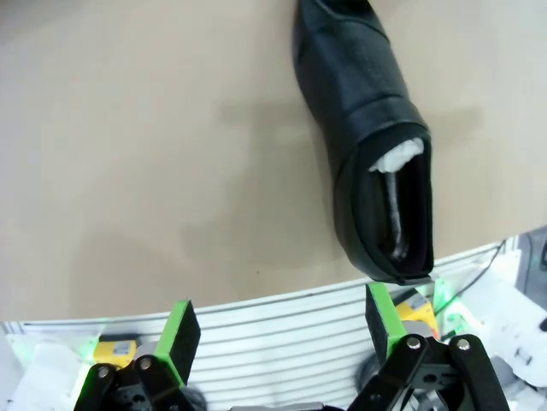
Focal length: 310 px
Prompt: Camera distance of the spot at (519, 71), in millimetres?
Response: 278 mm

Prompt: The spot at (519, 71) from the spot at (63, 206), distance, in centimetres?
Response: 54.7 cm

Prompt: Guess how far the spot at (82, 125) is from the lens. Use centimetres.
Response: 23.7 cm

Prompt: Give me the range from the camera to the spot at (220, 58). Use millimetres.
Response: 241 mm

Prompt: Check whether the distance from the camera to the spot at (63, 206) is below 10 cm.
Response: nope

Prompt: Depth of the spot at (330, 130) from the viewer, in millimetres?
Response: 219 mm

